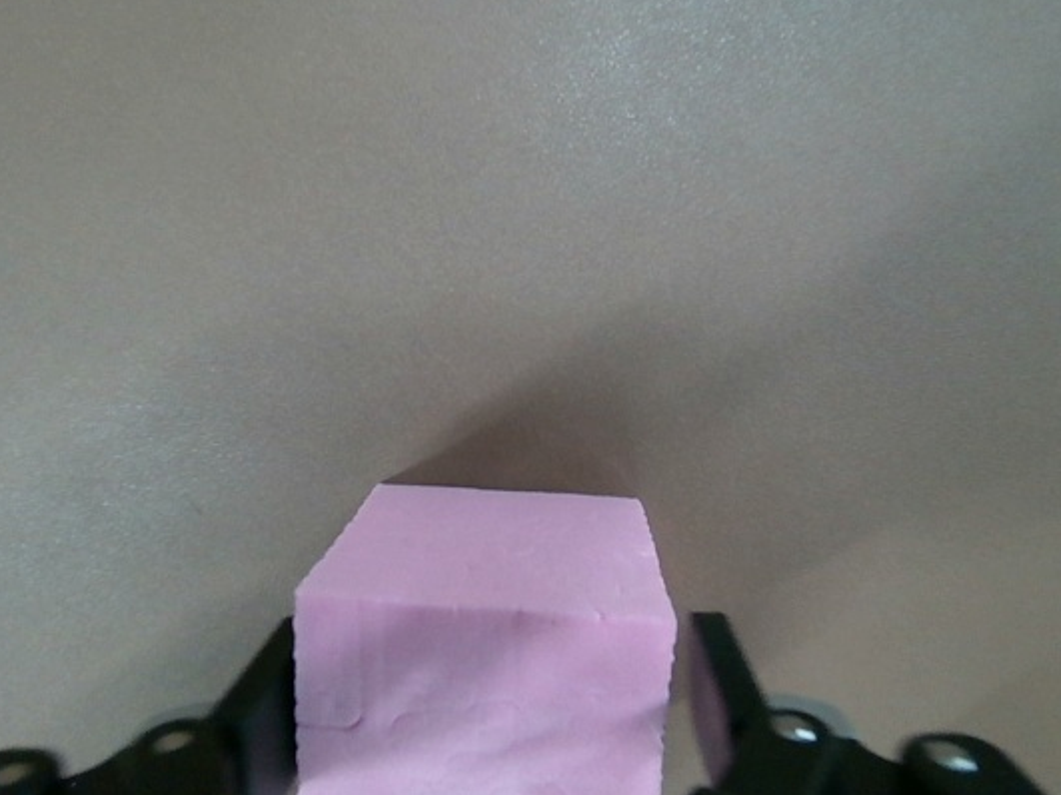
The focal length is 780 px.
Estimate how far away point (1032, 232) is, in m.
0.175
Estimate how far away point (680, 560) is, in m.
0.186
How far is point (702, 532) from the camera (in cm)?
18.5
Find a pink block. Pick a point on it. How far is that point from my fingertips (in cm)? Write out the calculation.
Where the fingertips would meet: pixel (505, 640), depth ~ 16.4 cm
Pink block: pixel (486, 634), depth ~ 11.9 cm
Ahead = object depth - fingertip depth = 11.9 - 16.4 = -4.5 cm
Right of the fingertips ~ 0.0 cm
Down from the fingertips ~ -1.7 cm
Distance = sqrt(ahead**2 + right**2 + down**2) = sqrt((-4.5)**2 + 0.0**2 + (-1.7)**2) = 4.8 cm
